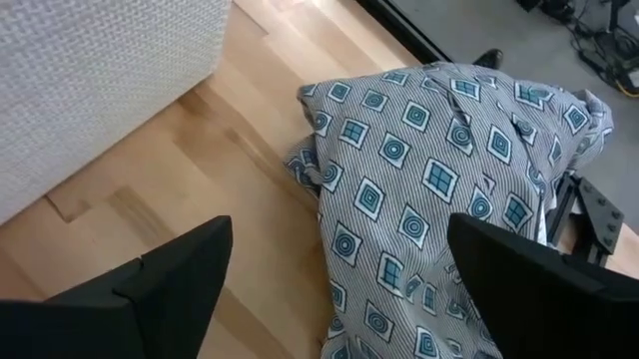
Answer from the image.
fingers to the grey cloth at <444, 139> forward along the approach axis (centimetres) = 8
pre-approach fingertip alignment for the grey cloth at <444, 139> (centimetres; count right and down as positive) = (6, -1)
